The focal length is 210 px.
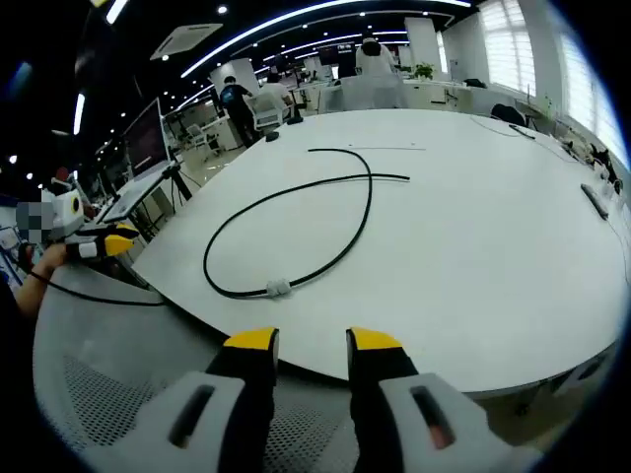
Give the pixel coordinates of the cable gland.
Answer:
(280, 287)

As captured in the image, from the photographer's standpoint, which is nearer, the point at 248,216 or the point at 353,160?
the point at 248,216

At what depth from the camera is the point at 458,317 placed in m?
0.190

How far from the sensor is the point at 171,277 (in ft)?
1.196

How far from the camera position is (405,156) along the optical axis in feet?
1.582

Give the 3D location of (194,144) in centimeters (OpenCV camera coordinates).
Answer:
(-302.2, -236.1, 417.1)

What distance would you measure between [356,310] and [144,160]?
86.7cm

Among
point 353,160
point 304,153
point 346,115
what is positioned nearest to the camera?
point 353,160

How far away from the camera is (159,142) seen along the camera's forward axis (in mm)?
492

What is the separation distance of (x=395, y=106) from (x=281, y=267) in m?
1.343

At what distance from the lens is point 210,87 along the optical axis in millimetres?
4207

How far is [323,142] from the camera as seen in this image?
2.213ft

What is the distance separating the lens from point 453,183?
0.362 m

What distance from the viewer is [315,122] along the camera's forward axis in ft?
3.077

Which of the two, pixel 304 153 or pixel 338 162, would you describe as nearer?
pixel 338 162

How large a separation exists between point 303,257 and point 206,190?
1.728 feet

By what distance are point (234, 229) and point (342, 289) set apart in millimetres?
278

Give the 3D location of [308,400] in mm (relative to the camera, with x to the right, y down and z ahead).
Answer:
(-8, 170, 170)
